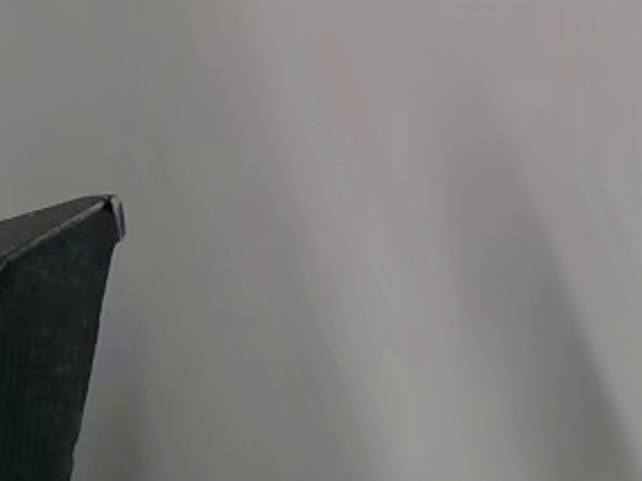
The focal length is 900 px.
The extra depth of the point at 625,407 over the point at 71,290 is 6.1 cm.
In this image, the depth of the point at 120,95 is roughly 18.4 cm.
Between the point at 25,330 and the point at 530,175, the one that lies farther from the camera is the point at 530,175.
The point at 518,199 has a depth from the camera of 16.9 cm.
The camera sees the point at 638,369 at a depth of 15.4 cm.
